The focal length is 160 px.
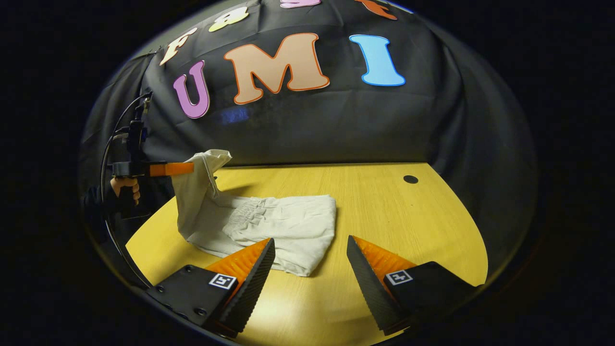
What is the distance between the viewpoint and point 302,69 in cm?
44.3

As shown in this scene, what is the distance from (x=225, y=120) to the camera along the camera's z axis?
587 millimetres

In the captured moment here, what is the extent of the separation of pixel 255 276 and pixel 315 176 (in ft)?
1.692

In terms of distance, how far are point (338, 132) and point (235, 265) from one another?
57.8 centimetres

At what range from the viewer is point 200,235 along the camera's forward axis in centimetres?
30.4

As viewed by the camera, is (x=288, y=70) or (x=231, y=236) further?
(x=288, y=70)

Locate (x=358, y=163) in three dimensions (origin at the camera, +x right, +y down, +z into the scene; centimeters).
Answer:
(22.0, -6.4, 64.4)

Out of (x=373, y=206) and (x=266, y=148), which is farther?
(x=266, y=148)

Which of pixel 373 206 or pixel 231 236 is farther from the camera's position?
pixel 373 206

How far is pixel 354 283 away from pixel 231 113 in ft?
2.512

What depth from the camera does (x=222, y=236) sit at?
31.7cm

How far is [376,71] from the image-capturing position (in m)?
0.405

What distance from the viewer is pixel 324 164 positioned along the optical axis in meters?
0.671

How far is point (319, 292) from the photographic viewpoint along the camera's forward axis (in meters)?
0.200

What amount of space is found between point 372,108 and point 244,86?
0.513m

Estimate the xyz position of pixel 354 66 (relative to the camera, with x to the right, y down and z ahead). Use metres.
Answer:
(0.172, -0.461, 0.414)

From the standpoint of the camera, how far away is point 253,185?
23.04 inches
